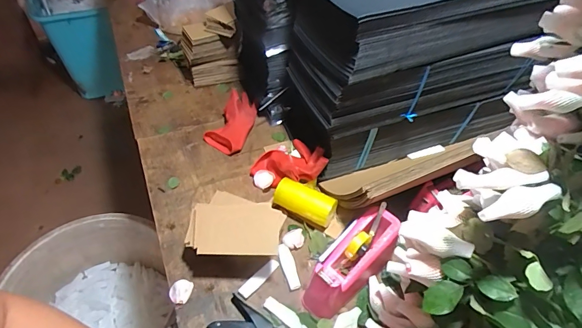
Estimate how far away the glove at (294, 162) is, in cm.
83.3
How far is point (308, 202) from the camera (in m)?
0.75
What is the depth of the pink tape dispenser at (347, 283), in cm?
66.9
